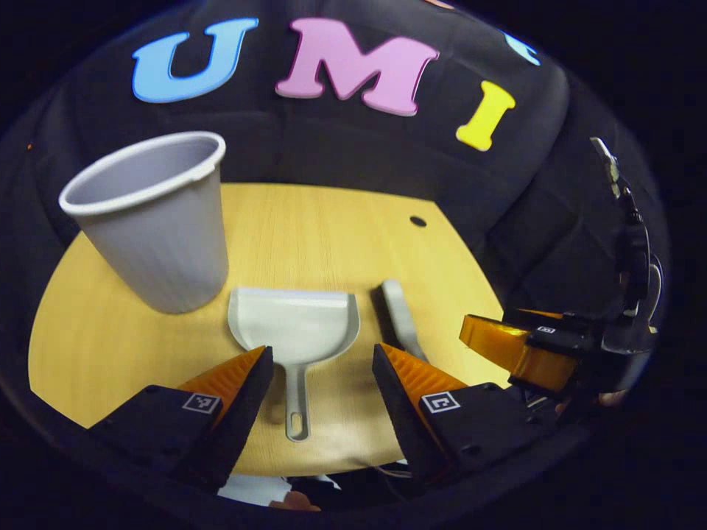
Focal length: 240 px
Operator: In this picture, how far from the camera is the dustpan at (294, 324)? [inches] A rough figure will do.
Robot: approx. 9 inches
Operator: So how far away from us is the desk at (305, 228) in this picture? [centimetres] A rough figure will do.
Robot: approx. 32 centimetres
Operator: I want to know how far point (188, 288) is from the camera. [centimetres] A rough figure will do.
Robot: approx. 17 centimetres
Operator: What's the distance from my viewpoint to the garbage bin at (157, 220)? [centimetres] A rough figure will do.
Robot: approx. 10 centimetres
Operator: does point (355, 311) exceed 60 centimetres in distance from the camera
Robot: no
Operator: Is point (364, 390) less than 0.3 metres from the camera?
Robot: yes
